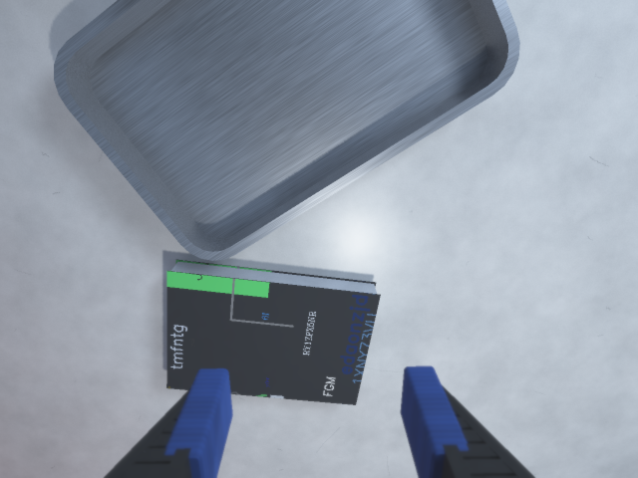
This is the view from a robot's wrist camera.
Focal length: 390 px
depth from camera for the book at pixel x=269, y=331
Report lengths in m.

0.347 m

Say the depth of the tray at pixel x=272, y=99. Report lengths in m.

0.297 m

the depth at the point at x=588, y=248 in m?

0.354 m

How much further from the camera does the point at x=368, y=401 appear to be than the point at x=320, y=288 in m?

0.078 m

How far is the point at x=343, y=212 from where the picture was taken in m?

0.335 m

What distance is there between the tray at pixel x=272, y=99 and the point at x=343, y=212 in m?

0.109 m

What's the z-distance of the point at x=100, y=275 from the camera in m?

0.349 m

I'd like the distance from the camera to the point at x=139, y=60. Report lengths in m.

0.285 m

